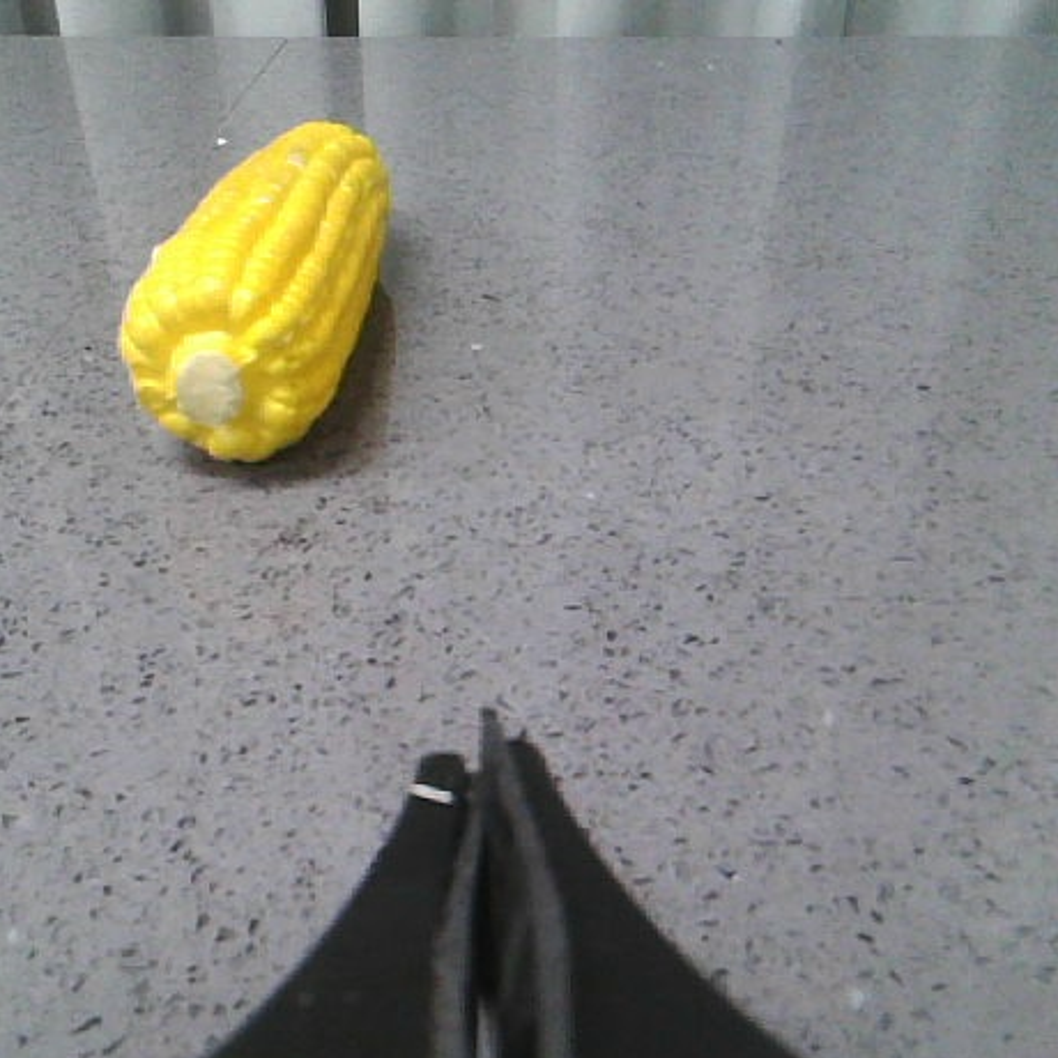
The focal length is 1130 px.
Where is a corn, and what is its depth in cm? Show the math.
Pixel: (244, 311)
Endpoints: (174, 237), (359, 330)
Size in pixels = √((359 − 174)² + (330 − 237)²) = 207 px
Actual size ≈ 4.7 cm
Distance = focal length × actual size / size in pixels = 1130 × 4.7 / 207 = 25.7 cm
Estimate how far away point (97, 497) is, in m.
0.26
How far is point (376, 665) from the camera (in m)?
0.21
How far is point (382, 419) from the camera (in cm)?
28.5
